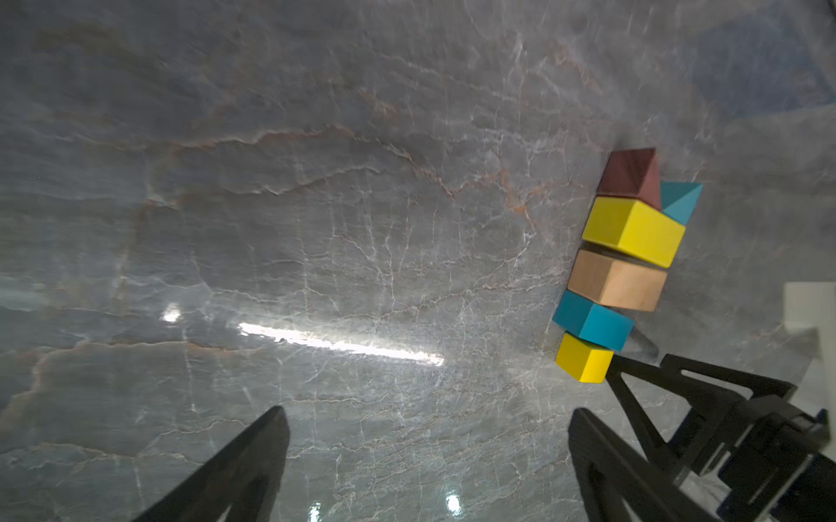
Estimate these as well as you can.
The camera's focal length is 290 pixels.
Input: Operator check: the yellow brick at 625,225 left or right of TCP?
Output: Right.
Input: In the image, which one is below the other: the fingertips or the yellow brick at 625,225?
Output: The fingertips.
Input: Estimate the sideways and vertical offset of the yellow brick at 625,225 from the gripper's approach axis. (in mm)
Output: Right: 126 millimetres; up: 22 millimetres.
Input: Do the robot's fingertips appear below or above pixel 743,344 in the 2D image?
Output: Below.
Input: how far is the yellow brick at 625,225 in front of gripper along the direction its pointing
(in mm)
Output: 111 millimetres.
